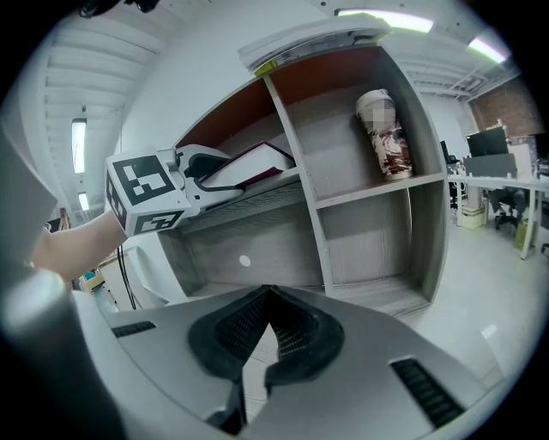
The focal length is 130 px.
1. The book located at <253, 163> closer than 0.3 m to the lens?
Yes.
2. The spot at pixel <373, 257> or the spot at pixel <223, 102>: which one is nearer the camera?
The spot at pixel <223, 102>.
3. distance from camera to the spot at pixel <280, 146>?
0.324 m.
4. Give the depth of the spot at pixel <326, 128> relative to the camera.
0.275 m.
5. The spot at pixel <214, 172> vs the spot at pixel <169, 119>, which is nearer the lens?
The spot at pixel <214, 172>.
